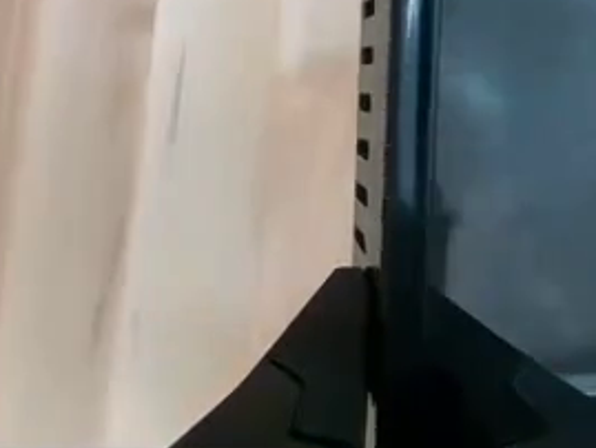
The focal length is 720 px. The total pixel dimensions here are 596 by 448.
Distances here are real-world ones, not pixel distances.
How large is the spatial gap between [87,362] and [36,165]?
0.236 feet

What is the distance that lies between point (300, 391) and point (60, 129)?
0.22 meters

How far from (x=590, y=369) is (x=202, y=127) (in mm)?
151

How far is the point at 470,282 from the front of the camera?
0.20m

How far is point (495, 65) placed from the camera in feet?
0.65

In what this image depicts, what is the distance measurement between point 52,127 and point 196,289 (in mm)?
79

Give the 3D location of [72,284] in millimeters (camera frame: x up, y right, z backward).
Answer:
(-21, -78, -255)

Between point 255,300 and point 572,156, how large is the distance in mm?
114

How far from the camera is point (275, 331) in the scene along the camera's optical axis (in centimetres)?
25.1

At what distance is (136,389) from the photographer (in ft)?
0.82

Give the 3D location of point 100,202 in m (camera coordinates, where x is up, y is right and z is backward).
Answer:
(0.008, -0.069, -0.258)

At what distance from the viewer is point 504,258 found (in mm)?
208

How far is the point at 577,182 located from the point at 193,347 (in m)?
0.14

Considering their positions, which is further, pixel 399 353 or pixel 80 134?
pixel 80 134

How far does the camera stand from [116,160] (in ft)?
0.85

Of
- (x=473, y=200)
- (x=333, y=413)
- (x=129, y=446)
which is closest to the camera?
(x=333, y=413)

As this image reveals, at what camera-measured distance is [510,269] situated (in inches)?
8.21

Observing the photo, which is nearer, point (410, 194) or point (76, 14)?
point (410, 194)

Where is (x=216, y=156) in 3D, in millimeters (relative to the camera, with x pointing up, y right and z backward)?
(24, -29, -258)

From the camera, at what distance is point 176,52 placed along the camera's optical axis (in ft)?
0.86

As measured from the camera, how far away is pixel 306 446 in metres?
0.06

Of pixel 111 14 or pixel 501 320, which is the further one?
pixel 111 14

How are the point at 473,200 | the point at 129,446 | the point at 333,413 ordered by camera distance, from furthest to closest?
1. the point at 129,446
2. the point at 473,200
3. the point at 333,413
